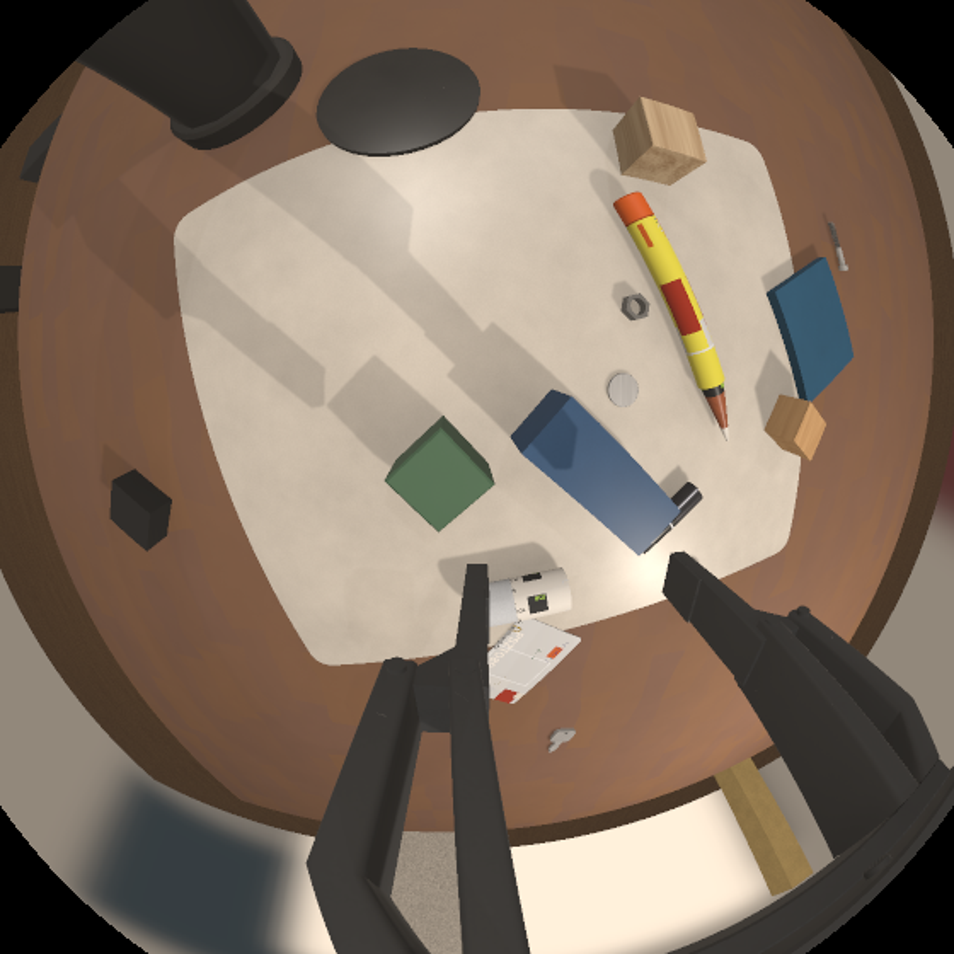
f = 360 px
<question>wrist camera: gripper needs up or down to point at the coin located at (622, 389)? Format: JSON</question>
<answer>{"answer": "up"}</answer>
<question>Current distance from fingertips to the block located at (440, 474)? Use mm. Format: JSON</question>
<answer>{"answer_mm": 72}</answer>
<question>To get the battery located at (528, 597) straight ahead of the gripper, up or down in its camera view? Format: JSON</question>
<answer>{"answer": "down"}</answer>
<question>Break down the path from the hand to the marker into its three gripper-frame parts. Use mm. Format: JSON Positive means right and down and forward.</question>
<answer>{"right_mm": 62, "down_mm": -118, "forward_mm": 52}</answer>
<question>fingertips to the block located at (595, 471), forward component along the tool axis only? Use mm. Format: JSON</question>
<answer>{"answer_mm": 38}</answer>
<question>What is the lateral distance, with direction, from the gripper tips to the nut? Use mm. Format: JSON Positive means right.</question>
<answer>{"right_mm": 47}</answer>
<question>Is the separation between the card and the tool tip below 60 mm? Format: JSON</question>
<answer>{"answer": false}</answer>
